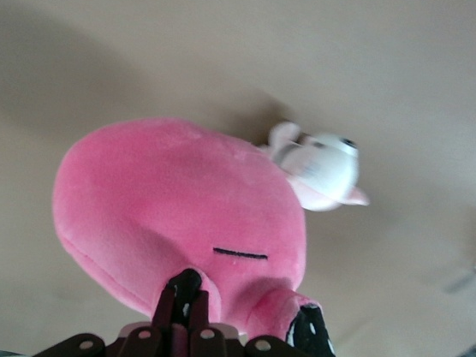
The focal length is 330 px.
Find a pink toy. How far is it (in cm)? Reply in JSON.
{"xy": [159, 197], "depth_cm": 17.7}
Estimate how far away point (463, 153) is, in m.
0.65
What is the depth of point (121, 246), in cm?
16.9
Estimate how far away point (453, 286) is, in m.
0.91
